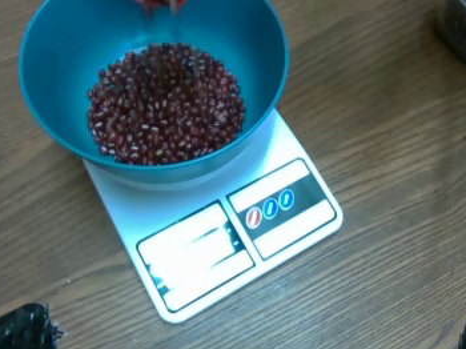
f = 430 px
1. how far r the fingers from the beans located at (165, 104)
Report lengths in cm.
24.6cm from the fingertips.
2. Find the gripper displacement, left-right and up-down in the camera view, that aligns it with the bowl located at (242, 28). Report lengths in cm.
Slide 1.7cm left and 2.9cm up.
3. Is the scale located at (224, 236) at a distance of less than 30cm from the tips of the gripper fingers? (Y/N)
Y
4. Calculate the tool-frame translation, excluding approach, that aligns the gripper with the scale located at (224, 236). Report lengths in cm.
Move 2.9cm left and 10.5cm down.
